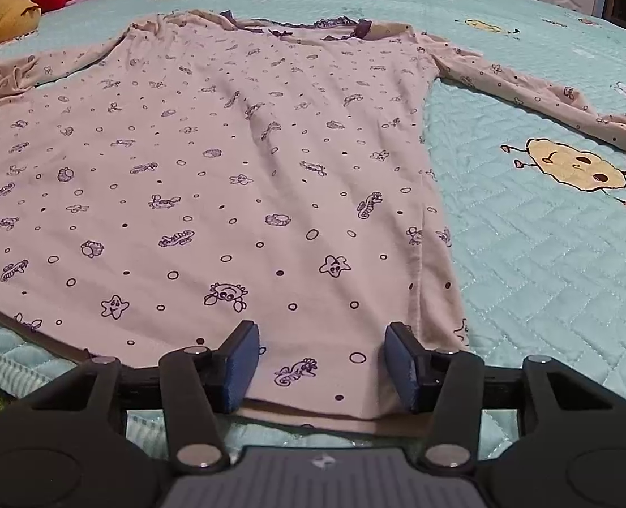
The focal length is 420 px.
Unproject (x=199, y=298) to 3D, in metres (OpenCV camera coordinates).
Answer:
(-0.049, 0.019, 0.177)

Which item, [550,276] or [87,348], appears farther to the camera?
[550,276]

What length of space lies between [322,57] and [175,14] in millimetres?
369

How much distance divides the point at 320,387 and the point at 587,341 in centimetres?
12.0

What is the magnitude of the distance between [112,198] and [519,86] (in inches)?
14.87

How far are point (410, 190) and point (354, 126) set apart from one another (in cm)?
9.8

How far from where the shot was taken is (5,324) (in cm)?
15.8

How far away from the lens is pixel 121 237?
0.204 meters

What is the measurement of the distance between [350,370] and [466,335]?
0.049 meters

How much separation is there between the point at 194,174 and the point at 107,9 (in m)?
0.834

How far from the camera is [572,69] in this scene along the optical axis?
0.536 m

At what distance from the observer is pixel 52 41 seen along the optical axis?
580 mm

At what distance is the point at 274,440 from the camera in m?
0.133

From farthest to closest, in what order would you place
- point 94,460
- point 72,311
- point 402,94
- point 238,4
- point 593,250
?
point 238,4
point 402,94
point 593,250
point 72,311
point 94,460

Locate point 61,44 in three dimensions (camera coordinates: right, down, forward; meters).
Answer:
(-0.425, -0.342, 0.551)

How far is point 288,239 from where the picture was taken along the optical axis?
0.205m

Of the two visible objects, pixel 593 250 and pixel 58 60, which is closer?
pixel 593 250

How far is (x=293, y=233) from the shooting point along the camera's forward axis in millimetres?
208

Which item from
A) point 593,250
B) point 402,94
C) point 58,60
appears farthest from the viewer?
point 58,60

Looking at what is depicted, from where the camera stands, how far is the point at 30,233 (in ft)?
0.662

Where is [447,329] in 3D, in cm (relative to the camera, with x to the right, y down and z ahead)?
(5.3, 3.0, 15.8)

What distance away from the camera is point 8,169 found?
259 mm

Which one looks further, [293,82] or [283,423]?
[293,82]
